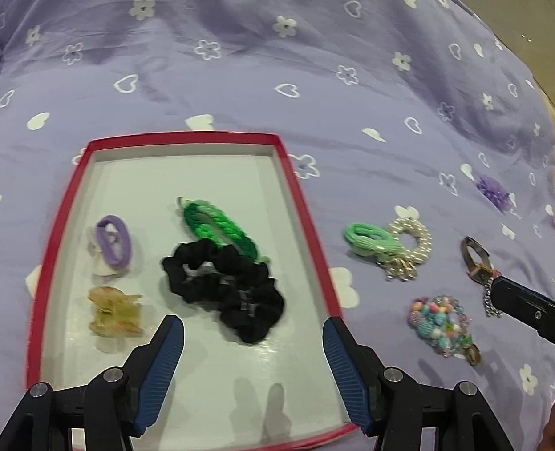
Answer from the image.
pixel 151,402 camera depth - 65 mm
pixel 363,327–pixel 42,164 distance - 371 mm
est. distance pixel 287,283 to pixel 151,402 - 155 mm
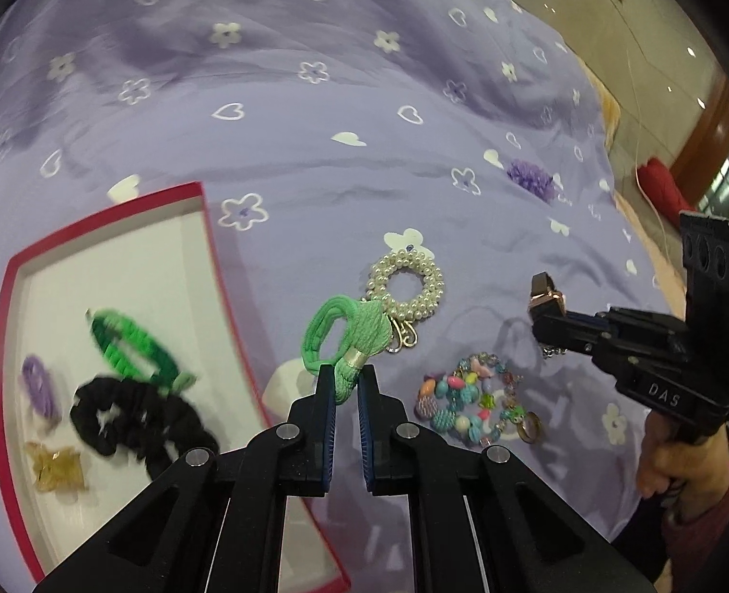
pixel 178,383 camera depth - 138 mm
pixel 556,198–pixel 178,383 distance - 532 mm
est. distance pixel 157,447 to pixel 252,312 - 104 mm
